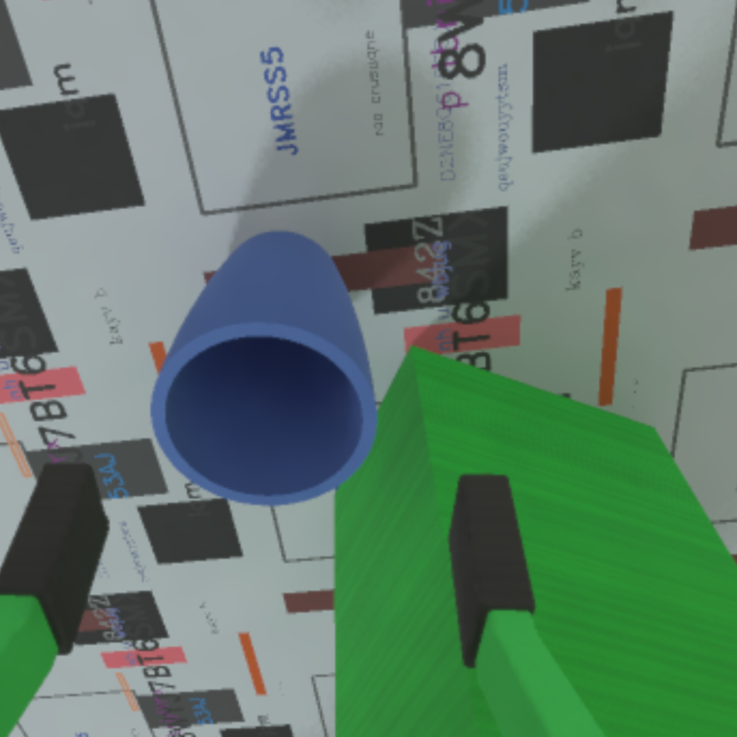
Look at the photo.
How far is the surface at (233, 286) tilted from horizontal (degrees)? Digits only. 85
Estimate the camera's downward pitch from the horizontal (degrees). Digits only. 58
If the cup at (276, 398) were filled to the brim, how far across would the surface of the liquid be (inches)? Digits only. 1.9
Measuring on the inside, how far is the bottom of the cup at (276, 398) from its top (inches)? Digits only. 2.8
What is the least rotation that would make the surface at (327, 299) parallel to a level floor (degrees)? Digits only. 85
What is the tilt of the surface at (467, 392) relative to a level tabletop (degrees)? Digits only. 90
